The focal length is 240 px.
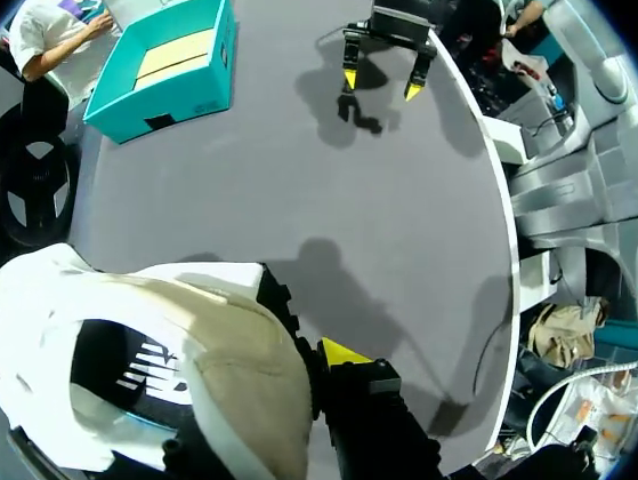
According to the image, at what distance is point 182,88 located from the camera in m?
0.315

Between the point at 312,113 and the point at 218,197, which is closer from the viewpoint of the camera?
the point at 218,197

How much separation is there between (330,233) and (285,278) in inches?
4.22

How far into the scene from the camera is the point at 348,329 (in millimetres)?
402

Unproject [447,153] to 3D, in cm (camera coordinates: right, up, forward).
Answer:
(28.7, 19.4, 46.0)

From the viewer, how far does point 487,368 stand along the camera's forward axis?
0.420 m

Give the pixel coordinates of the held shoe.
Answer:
[126,356]

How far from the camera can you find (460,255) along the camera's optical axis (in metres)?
0.437

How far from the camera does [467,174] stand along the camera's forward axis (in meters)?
0.460

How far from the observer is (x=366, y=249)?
41.9 cm

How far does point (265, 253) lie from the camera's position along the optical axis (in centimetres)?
40.3

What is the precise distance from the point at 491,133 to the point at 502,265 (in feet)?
2.152

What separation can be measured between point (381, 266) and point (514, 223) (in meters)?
0.403

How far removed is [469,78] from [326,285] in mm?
1998

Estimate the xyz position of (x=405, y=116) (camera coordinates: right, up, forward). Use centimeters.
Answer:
(19.2, 27.4, 45.9)

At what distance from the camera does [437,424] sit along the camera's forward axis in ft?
1.296

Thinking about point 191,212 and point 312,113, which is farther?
point 312,113
